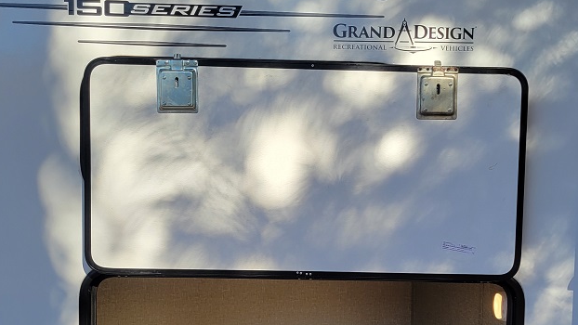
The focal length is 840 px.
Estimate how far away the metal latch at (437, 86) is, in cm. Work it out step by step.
Endpoints: (437, 60), (437, 119)
Actual size ≈ 16.3 cm
Apparent size = 119 - 60 = 59 px
Distance from the camera = focal length * actual size / apparent size = 840 * 16.3 / 59 = 232.1 cm
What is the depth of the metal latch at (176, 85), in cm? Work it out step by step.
Endpoints: (177, 57), (177, 112)
Actual size ≈ 15.1 cm
Apparent size = 112 - 57 = 55 px
Distance from the camera = focal length * actual size / apparent size = 840 * 15.1 / 55 = 230.6 cm
